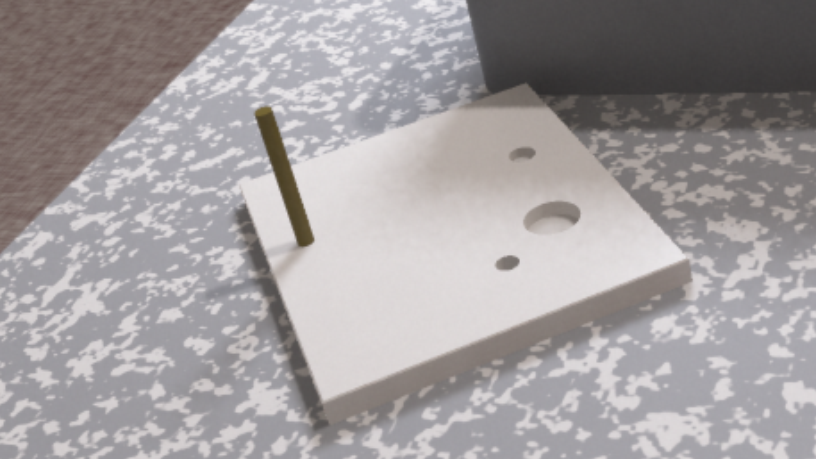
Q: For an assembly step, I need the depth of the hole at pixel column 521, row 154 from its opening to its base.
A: 0.4 cm
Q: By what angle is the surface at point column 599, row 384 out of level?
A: 0 deg
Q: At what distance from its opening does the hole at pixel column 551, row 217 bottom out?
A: 0.5 cm
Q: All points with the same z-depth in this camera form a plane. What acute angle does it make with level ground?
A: 58 deg
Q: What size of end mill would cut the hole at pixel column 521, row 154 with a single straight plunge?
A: 0.9 cm
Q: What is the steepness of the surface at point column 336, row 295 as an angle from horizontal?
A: 0 deg
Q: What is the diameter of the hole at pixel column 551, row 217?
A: 1.8 cm
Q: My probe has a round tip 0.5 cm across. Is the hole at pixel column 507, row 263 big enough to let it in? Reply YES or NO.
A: YES
